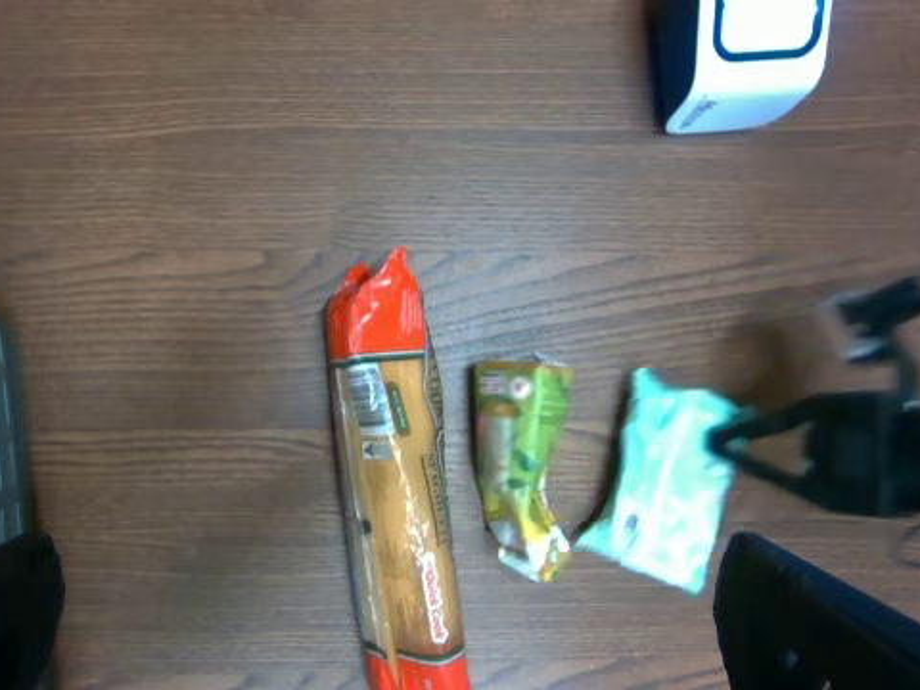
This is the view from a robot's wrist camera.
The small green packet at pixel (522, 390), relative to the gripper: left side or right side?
Right
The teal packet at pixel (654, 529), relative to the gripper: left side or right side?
Right
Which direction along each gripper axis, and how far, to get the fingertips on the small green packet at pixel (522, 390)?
Right 8.5 centimeters, then down 11.7 centimeters, then forward 25.7 centimeters
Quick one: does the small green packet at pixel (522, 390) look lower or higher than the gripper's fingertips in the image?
Higher
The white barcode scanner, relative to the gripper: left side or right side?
Right
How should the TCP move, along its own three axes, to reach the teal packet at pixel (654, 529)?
Right 18.2 centimeters, then down 21.9 centimeters, then forward 24.7 centimeters
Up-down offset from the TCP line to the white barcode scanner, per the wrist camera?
Up 7.0 centimeters
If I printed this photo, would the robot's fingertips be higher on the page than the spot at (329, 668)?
Yes
